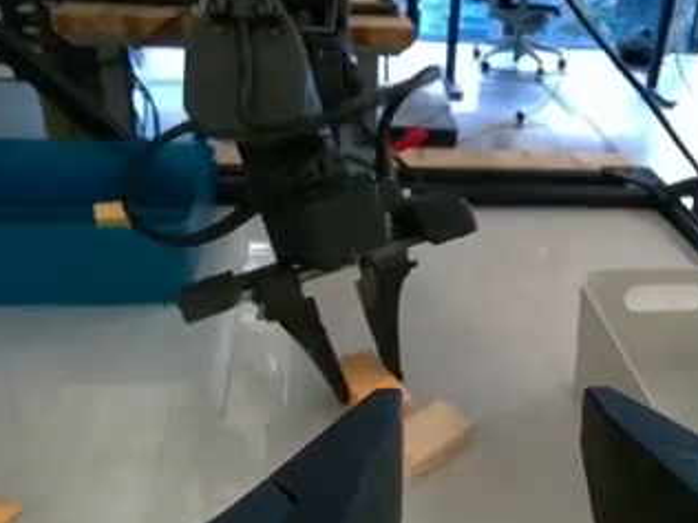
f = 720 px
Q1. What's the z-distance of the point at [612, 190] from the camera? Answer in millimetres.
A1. 744 mm

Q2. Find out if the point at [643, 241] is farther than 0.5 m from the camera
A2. yes

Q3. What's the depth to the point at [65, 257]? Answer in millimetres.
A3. 541 mm

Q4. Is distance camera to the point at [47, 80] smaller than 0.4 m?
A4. no

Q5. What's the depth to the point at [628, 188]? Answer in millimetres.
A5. 747 mm

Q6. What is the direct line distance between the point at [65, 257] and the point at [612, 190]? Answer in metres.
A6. 0.524 m

